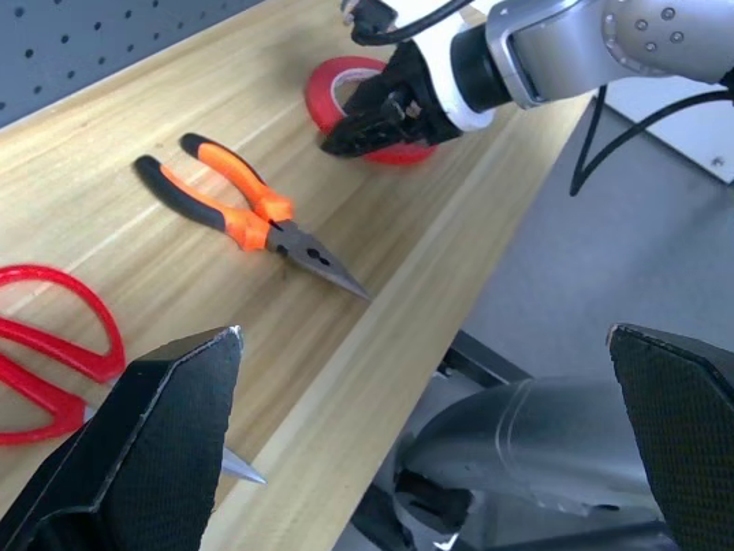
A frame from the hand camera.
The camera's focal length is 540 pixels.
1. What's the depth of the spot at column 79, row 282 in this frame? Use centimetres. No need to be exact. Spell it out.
twenty-seven centimetres
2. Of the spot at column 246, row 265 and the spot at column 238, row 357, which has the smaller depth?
the spot at column 238, row 357
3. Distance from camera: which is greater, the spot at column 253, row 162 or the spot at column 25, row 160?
the spot at column 253, row 162
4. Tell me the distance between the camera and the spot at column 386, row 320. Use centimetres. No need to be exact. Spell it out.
thirty-three centimetres
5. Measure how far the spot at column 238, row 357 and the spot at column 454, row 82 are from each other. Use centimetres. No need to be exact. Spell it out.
twenty-six centimetres
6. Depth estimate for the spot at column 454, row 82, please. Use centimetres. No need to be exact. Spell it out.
thirty-two centimetres
